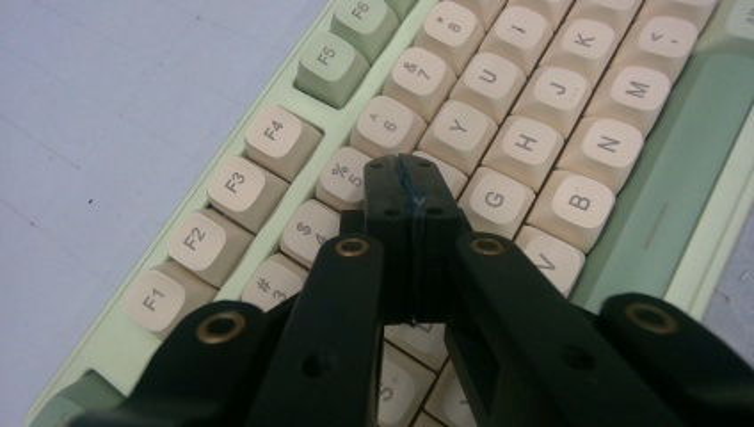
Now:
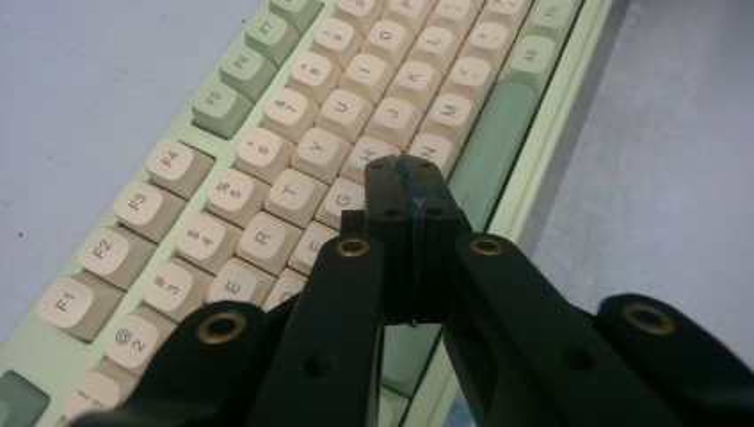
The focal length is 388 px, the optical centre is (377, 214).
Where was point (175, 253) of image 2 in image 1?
[276, 248]
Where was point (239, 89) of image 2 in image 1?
[356, 46]
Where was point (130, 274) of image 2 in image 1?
[224, 270]
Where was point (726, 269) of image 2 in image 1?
out of view
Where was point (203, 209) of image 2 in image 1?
[310, 195]
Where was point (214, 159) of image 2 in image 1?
[322, 132]
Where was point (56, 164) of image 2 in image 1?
[125, 123]
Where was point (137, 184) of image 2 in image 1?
[235, 159]
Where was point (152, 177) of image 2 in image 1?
[249, 151]
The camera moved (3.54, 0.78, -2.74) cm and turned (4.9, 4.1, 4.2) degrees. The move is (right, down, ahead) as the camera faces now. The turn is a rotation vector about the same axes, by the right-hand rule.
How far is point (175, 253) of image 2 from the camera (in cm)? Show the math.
Match in image 1: (276, 248)
Lens distortion: small
Without the rotation = (276, 248) rotated by (-4.9, -4.1, -4.2) degrees = (248, 292)
Shift in x = 248 - 175 = 73 px
Pixels from centre = 248 - 377 = -129 px
Depth = (focal length * move right - pixels from centre * move ahead) / shift = (388 * 3.54 - (-129) * (-2.74)) / 73 = (1373.52 - 353.46) / 73 = 1020.06 / 73 = 14.0 cm
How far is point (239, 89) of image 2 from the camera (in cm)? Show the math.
Match in image 1: (356, 46)
Lens distortion: small
Without the rotation = (356, 46) rotated by (-4.9, -4.1, -4.2) degrees = (318, 86)
Shift in x = 318 - 239 = 79 px
Pixels from centre = 318 - 377 = -59 px
Depth = (focal length * move right - pixels from centre * move ahead) / shift = (388 * 3.54 - (-59) * (-2.74)) / 79 = (1373.52 - 161.66) / 79 = 1211.86 / 79 = 15.3 cm
